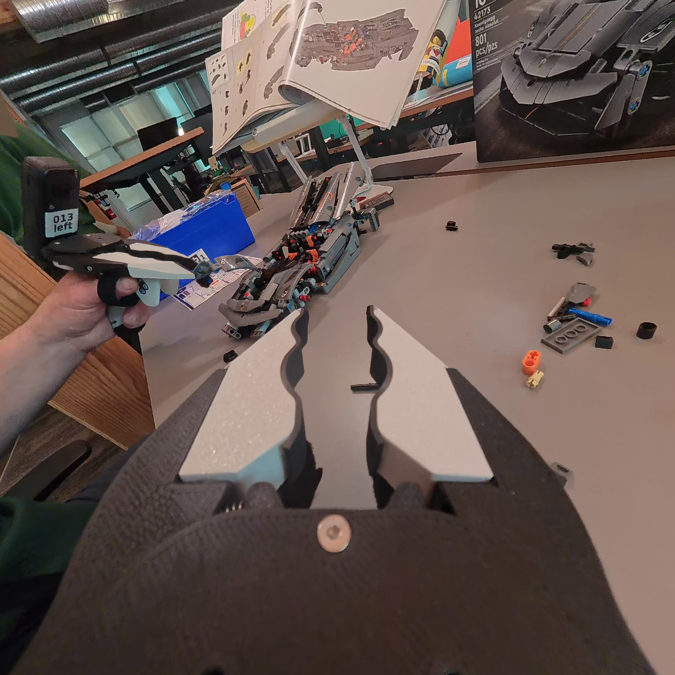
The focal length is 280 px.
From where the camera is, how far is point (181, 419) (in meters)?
0.07

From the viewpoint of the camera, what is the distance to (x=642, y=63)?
30.0 cm

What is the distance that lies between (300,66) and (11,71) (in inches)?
238.00

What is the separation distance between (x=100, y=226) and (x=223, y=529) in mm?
2354

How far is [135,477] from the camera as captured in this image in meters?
0.06

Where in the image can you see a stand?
(304, 121)

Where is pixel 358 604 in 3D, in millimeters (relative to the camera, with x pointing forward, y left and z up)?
(42, -3, -39)

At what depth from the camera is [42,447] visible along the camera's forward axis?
1851mm

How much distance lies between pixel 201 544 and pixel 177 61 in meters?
7.45

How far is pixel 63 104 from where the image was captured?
481.1 centimetres

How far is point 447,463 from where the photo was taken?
0.07 metres

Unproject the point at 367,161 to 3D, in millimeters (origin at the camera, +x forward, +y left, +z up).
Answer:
(842, -90, 524)

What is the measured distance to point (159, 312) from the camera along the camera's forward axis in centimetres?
53.1

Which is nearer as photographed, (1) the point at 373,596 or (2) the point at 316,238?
(1) the point at 373,596

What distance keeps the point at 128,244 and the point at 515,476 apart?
44.2cm

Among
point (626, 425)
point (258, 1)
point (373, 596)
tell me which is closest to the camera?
point (373, 596)

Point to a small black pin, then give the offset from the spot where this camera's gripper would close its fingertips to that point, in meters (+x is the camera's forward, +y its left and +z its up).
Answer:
[363,386], offset (0.069, -0.020, -0.053)

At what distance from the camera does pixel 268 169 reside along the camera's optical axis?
177.8 centimetres

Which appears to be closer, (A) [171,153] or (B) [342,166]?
(B) [342,166]
